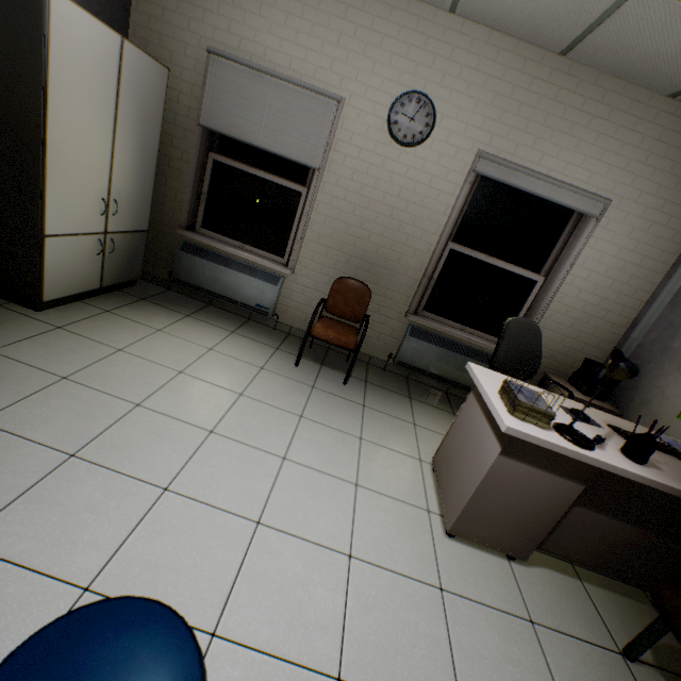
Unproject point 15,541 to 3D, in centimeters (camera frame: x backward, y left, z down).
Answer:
(-133, 127, 78)

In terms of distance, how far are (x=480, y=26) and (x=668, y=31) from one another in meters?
1.35

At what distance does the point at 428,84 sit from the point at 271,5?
1.56m

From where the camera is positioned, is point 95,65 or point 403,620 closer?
point 403,620

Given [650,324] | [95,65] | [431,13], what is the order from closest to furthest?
[95,65] < [431,13] < [650,324]

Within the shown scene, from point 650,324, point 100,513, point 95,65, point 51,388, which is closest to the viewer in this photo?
point 100,513

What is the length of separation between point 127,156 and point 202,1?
159cm

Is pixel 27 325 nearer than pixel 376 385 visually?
Yes

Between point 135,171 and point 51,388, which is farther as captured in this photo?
point 135,171

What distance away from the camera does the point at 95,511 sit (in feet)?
5.00

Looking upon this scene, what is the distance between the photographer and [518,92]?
10.00 ft

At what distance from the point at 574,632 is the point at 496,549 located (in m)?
0.48

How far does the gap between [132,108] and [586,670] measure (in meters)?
4.74

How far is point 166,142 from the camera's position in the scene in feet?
11.5

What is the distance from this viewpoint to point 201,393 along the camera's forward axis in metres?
2.52

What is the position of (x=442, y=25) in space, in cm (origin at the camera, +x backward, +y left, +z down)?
(-295, -88, -273)

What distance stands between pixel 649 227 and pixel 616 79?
1.35 metres

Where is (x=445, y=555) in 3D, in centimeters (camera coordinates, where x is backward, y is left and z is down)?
(-195, -60, 123)

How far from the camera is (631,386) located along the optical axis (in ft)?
10.9

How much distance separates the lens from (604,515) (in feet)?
6.30

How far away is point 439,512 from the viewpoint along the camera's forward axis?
2246 mm

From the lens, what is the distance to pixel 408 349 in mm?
3836

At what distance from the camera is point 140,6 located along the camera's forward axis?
3.15m
